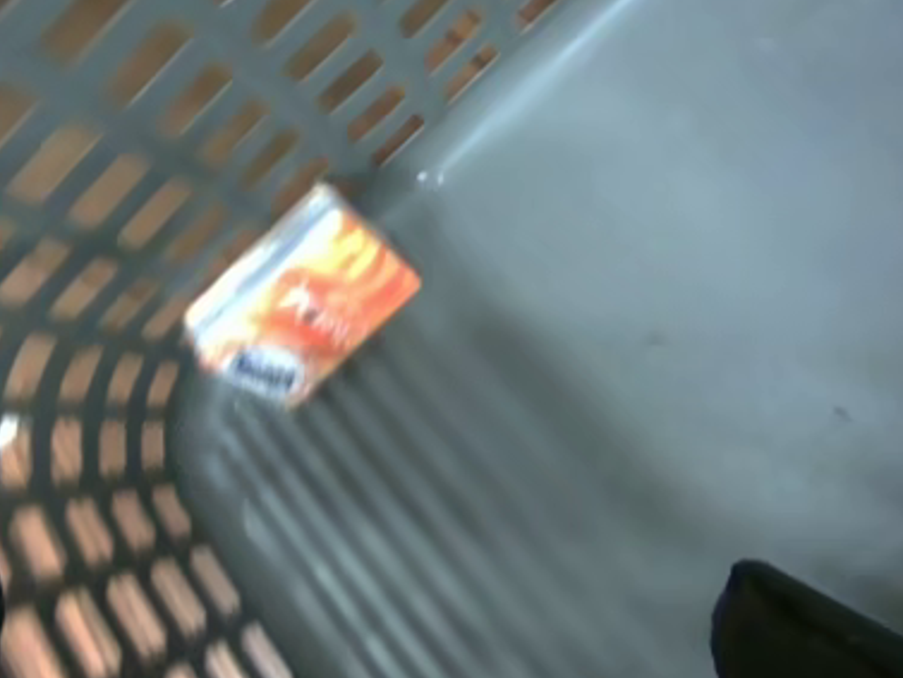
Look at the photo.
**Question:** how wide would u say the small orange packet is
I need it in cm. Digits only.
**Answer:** 8

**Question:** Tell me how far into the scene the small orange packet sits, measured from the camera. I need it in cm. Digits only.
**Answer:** 28

